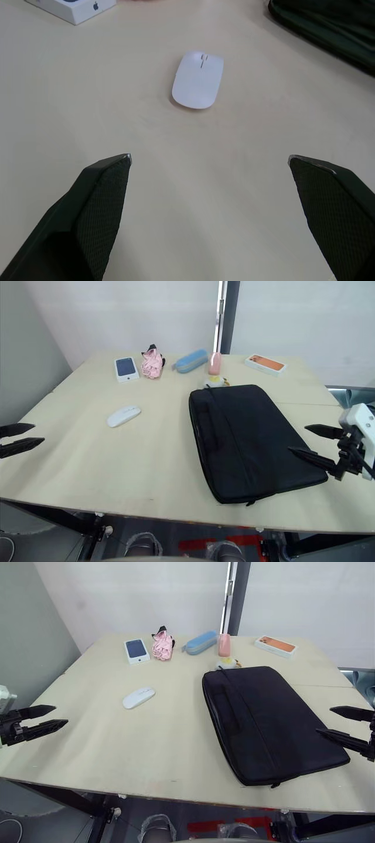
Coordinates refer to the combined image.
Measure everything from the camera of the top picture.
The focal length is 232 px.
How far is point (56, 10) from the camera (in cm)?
35.6
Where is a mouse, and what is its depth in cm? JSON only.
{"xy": [199, 79], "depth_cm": 28.7}
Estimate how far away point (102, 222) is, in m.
0.070
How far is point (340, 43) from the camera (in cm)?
37.7
